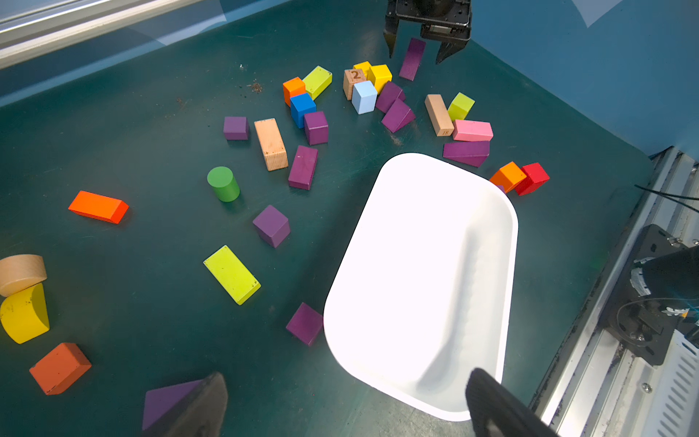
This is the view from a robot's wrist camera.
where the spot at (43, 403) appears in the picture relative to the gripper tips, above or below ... below
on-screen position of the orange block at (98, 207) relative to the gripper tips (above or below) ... above
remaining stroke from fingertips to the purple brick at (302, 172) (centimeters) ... 26
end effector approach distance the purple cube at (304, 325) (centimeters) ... 12
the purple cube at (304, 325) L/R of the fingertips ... left
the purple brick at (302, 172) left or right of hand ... left
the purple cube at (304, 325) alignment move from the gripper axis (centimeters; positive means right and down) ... (-4, 9)
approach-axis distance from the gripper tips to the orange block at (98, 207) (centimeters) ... 20
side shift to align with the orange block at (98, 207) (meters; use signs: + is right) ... -0.28
